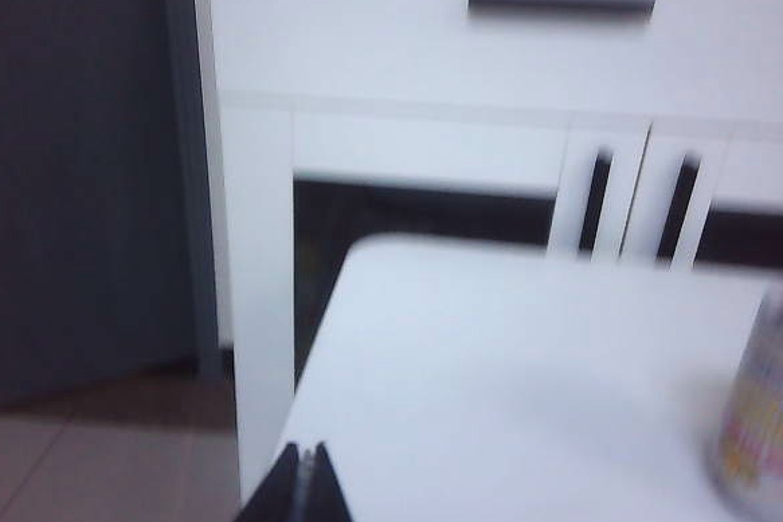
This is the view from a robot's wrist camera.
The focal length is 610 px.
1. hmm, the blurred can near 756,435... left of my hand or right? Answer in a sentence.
That's right.
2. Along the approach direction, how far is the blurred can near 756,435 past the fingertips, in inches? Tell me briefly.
5.6 inches along the approach axis.
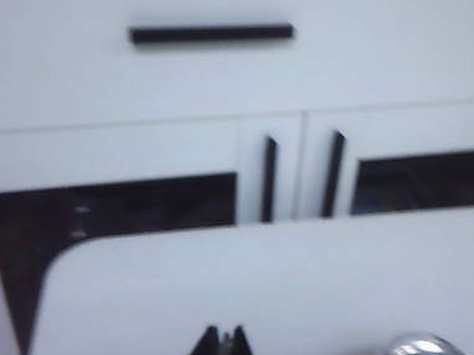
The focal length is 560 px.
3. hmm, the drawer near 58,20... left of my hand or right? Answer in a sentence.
That's left.
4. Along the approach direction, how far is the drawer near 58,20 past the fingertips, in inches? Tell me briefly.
15.6 inches along the approach axis.
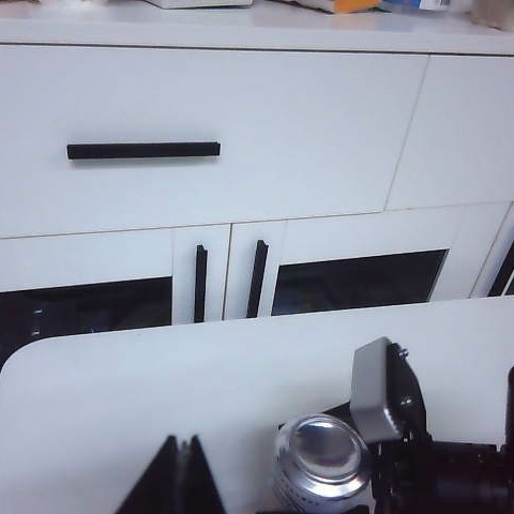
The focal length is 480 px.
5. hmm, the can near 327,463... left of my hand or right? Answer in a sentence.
That's right.
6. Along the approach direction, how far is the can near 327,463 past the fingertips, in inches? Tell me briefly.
6.1 inches along the approach axis.
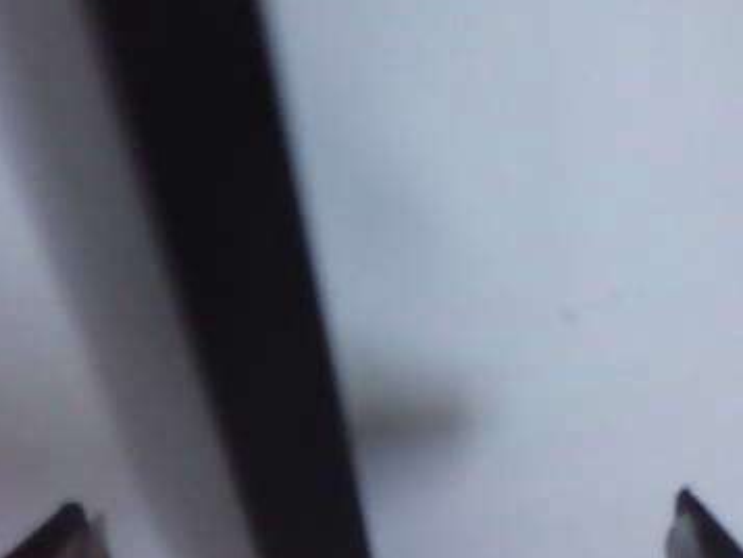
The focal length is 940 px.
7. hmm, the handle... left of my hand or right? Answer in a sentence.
That's left.
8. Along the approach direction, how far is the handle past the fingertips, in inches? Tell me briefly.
1.0 inches along the approach axis.
